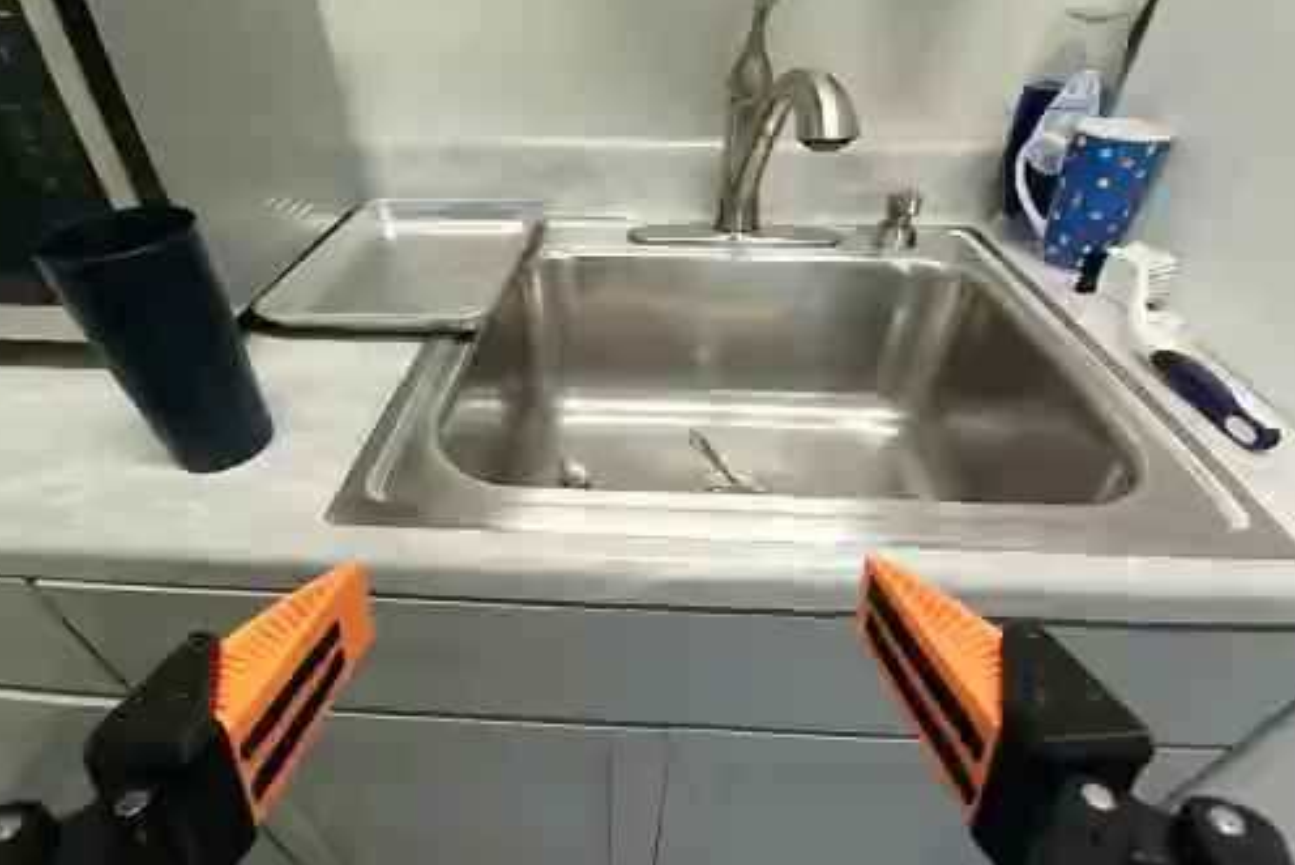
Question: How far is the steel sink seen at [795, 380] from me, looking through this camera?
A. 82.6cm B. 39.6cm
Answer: A

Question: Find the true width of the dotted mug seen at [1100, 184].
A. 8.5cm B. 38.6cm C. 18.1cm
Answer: A

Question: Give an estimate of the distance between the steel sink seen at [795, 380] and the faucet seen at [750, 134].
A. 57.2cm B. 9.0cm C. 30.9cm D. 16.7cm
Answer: C

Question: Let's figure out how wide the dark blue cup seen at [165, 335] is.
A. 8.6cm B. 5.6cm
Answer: A

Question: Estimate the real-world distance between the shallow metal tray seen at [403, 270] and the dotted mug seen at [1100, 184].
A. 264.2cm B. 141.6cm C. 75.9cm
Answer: C

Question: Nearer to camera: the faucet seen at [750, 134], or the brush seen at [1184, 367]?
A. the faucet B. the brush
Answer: B

